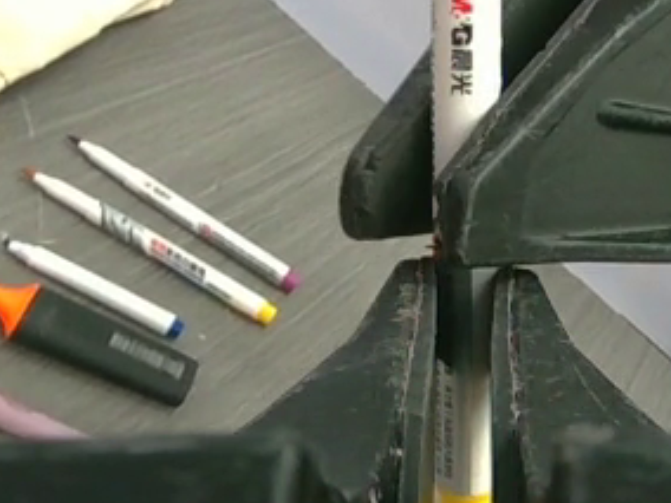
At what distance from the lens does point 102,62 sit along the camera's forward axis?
53.8cm

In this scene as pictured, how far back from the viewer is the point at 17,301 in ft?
1.29

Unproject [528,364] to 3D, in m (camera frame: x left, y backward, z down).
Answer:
(-0.021, -0.100, 0.012)

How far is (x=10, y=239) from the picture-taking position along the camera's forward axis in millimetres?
430

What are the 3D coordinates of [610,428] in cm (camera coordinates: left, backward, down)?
(-2.5, -8.1, 1.6)

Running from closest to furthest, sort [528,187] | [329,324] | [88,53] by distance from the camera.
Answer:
[528,187] → [329,324] → [88,53]

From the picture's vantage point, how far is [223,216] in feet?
1.64

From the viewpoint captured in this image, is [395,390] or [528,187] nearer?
[395,390]

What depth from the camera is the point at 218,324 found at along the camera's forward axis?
1.478ft

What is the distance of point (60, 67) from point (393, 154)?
0.42m

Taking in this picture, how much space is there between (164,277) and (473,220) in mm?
345

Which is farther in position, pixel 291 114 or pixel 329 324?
pixel 291 114

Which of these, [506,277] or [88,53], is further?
[88,53]

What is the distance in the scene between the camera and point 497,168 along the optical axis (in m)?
0.12

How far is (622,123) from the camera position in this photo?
143 millimetres

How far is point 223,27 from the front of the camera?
24.24 inches

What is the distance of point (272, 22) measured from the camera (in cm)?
64.6

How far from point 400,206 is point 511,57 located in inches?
1.45

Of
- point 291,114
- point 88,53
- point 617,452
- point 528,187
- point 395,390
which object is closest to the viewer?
point 617,452

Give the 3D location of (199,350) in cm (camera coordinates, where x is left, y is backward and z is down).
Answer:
(6.0, -43.5, 4.4)

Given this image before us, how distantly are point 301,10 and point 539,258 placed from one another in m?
0.62

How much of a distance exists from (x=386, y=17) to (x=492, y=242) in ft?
1.92
